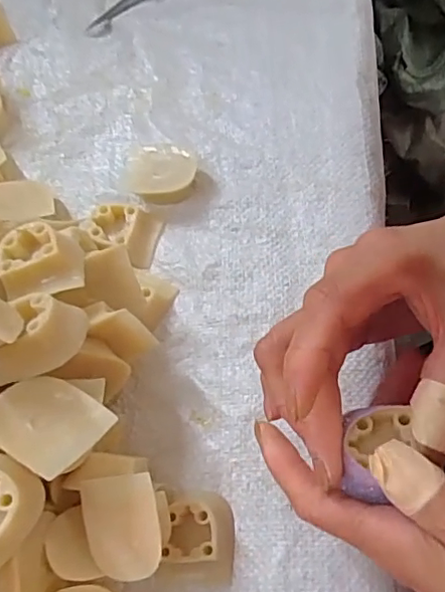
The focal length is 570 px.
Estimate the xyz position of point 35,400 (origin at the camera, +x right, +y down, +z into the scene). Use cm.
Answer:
(-7.9, 4.8, 26.1)

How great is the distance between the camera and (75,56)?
470 millimetres

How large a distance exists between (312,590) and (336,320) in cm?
15.2

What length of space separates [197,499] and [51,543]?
6.9cm

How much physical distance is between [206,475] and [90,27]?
35.7cm

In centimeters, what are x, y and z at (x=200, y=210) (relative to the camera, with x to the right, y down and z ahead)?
(-1.1, -5.2, 38.0)

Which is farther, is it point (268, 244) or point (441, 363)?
point (268, 244)

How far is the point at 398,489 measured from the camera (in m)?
0.181

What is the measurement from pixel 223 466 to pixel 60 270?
0.128 meters

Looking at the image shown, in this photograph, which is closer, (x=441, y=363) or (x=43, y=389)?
(x=441, y=363)

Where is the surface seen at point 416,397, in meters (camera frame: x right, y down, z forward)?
(0.074, 0.039, 0.204)

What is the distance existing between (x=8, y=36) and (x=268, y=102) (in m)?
0.216

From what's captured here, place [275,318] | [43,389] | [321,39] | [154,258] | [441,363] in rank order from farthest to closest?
[321,39], [154,258], [275,318], [43,389], [441,363]

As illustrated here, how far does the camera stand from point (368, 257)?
0.196 metres

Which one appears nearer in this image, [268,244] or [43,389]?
[43,389]

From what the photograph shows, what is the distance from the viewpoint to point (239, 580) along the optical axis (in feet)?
0.880

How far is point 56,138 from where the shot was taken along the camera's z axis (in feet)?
1.415

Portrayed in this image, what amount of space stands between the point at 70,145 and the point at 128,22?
0.113m

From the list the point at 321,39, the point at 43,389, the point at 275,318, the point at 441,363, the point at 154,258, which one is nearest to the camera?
the point at 441,363

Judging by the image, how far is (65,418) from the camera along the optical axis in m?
0.254

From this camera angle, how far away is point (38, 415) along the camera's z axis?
0.257 m

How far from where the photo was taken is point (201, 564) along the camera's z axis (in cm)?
26.6

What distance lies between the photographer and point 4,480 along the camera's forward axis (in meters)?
0.231
